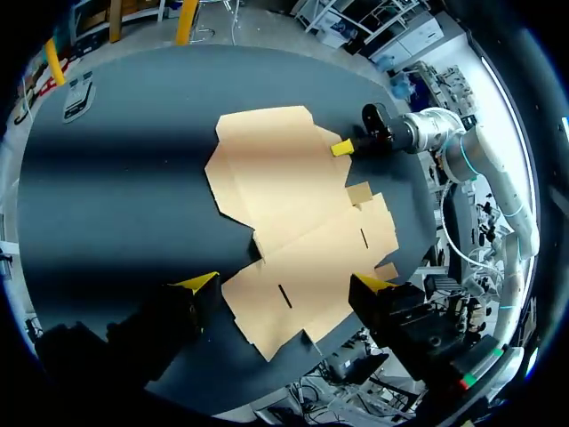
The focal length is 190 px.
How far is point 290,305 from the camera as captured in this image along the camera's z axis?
0.252 meters

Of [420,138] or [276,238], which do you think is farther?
[420,138]

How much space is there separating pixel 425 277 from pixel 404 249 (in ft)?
4.921

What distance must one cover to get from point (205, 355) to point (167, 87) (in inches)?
16.31

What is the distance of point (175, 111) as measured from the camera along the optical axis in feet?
0.728

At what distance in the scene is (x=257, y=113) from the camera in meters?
0.284

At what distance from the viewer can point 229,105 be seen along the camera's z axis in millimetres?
267

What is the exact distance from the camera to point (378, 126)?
1.042ft

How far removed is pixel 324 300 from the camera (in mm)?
279

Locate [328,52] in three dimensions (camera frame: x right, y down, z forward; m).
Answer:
(0.595, -2.205, 1.909)

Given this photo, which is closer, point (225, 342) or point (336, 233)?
point (225, 342)

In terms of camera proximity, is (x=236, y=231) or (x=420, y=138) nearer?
(x=236, y=231)

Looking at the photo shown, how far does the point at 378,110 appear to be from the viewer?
306mm

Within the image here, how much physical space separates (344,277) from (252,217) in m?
0.194

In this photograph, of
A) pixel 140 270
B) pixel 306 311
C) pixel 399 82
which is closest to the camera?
pixel 140 270

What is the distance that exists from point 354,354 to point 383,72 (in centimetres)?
461.3

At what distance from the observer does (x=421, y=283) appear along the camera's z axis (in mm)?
1357

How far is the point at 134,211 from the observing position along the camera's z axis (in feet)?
0.588

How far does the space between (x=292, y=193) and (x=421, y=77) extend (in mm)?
4682

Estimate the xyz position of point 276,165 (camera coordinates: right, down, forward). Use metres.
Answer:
(-0.014, -0.066, 0.283)

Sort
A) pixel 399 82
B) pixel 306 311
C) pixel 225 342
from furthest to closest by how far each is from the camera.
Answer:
pixel 399 82
pixel 306 311
pixel 225 342

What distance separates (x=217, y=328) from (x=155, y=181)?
209 millimetres

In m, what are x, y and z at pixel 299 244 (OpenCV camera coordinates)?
(0.019, 0.053, 0.277)
